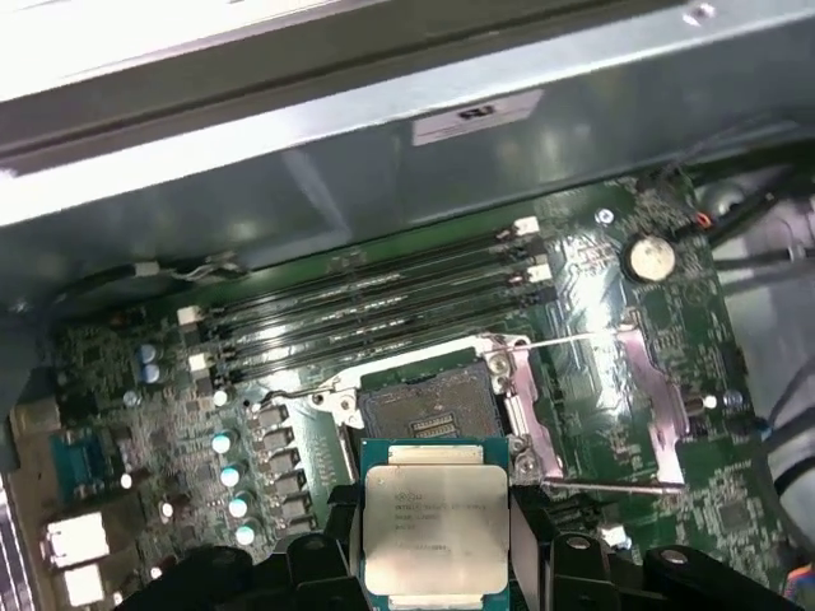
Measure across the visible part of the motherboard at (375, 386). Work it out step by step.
True span ≈ 30.8 cm
Opposite edges: (57, 391), (746, 382)
Span in pixels = √((746 − 57)² + (391 − 382)²) = 689 px
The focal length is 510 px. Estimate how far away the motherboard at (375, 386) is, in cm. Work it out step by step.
Distance from the camera = focal length × true span ÷ span in pixels = 510 × 30.8 ÷ 689 = 22.8 cm
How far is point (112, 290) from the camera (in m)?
0.196
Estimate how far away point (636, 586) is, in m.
0.101
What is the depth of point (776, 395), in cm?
24.2
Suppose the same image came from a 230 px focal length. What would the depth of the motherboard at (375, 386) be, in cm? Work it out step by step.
Distance from the camera = focal length × true span ÷ span in pixels = 230 × 30.8 ÷ 689 = 10.3 cm
